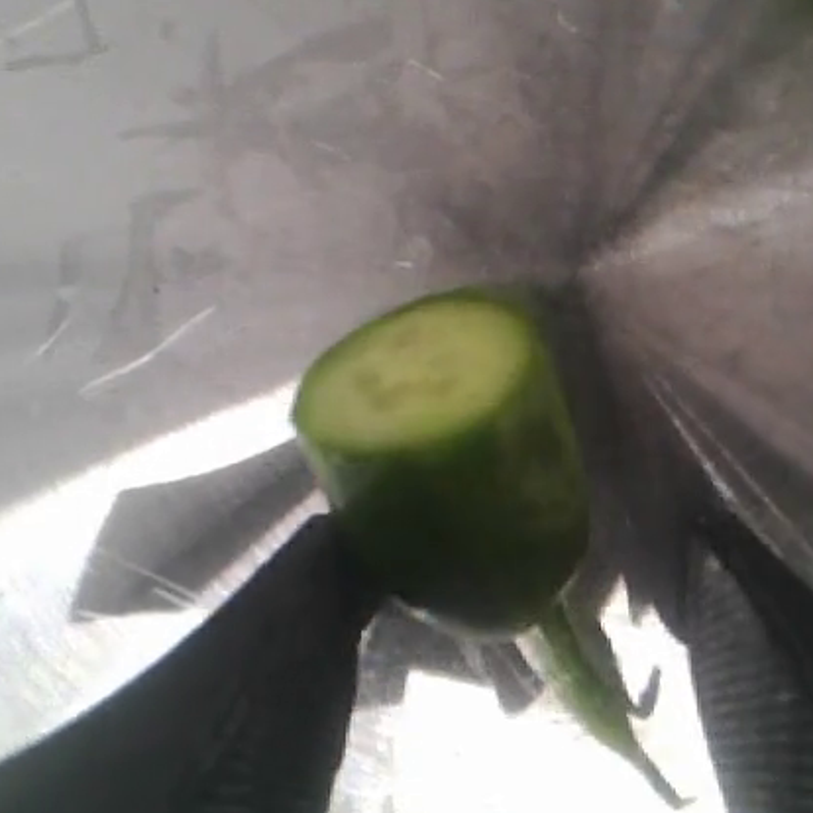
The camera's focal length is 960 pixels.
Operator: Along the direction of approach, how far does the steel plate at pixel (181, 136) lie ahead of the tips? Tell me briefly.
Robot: 2.0 cm ahead.
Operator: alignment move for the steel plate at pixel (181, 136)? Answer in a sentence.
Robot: The move is 4.3 cm to the left and 5.2 cm up.
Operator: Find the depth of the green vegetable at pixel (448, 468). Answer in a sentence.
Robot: I'd say 9.5 cm.
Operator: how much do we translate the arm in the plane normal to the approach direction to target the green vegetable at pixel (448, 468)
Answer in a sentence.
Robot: Go 0.8 cm to the left and 2.5 cm up.
